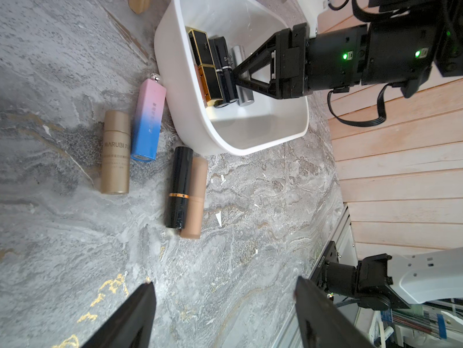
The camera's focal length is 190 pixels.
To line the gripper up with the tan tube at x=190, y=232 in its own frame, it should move 3.5 cm to the left and 4.7 cm down.
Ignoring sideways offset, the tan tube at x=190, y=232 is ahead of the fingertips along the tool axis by 9.0 cm.
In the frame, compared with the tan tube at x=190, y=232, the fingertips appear lower.
